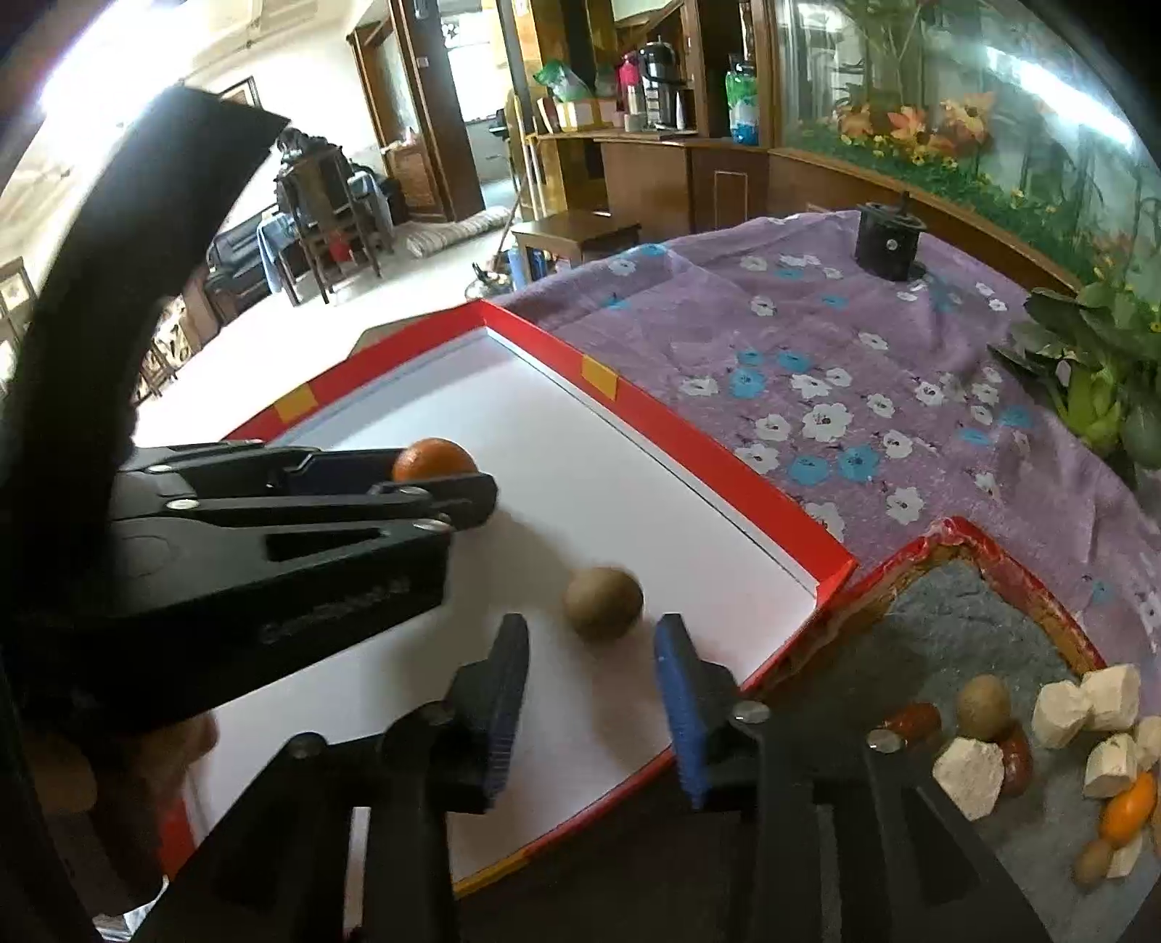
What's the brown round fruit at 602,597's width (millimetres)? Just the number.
24
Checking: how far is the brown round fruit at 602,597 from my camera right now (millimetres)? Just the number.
130
